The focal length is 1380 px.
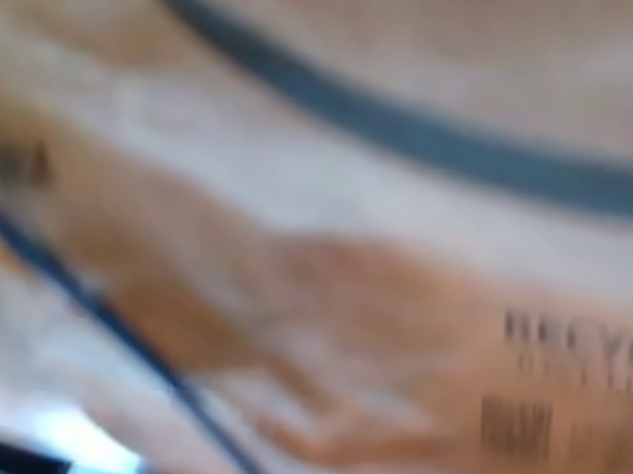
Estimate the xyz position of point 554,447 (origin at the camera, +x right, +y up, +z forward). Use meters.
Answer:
(0.080, -0.071, 0.457)

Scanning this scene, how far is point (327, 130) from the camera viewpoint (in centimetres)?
36.5

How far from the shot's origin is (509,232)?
1.218 ft

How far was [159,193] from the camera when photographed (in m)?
0.418

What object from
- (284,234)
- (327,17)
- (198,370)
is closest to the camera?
(327,17)

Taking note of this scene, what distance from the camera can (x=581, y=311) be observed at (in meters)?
0.389

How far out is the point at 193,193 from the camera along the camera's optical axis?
0.412 meters

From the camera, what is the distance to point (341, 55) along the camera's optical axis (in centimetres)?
33.9

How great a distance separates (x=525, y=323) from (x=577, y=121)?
0.307 ft

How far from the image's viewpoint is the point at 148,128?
39.3 centimetres

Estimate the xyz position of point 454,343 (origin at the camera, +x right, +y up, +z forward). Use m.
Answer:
(0.043, -0.033, 0.427)

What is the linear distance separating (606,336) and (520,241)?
0.045m

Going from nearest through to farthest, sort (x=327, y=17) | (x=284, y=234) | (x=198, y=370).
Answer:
(x=327, y=17)
(x=284, y=234)
(x=198, y=370)

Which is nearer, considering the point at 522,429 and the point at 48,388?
the point at 522,429

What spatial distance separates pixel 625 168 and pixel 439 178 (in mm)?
52

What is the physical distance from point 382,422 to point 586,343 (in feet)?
0.359

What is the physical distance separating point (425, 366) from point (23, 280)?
0.494 feet

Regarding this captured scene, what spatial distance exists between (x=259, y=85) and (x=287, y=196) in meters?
0.046

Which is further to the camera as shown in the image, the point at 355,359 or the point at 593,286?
the point at 355,359

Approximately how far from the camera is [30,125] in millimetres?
412

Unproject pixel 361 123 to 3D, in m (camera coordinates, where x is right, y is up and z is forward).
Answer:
(0.012, 0.029, 0.357)

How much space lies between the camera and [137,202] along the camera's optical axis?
427 millimetres

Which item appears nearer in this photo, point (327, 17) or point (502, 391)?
point (327, 17)
